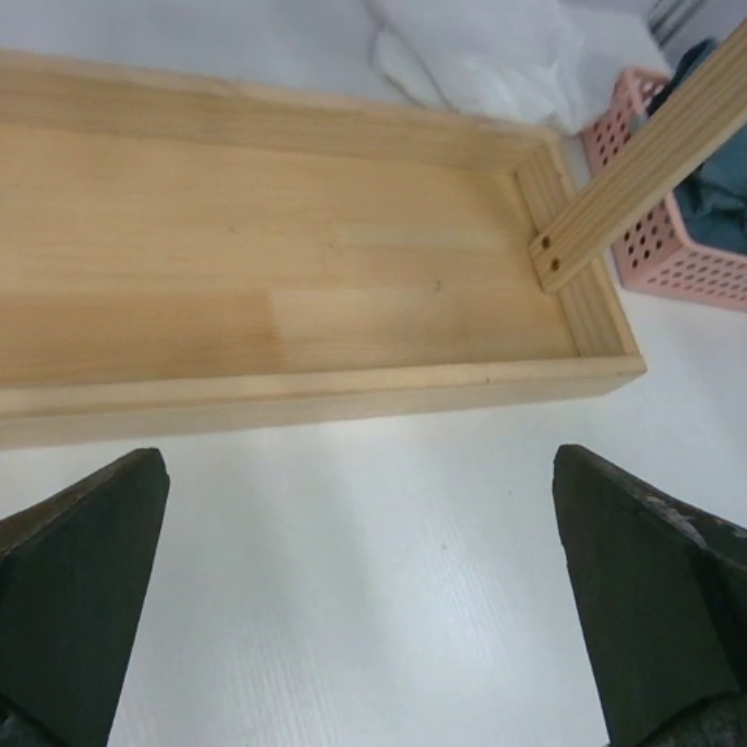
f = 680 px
distance from fingertips to the wooden tray seen at (66, 249)? Roughly is fine.
~34 cm
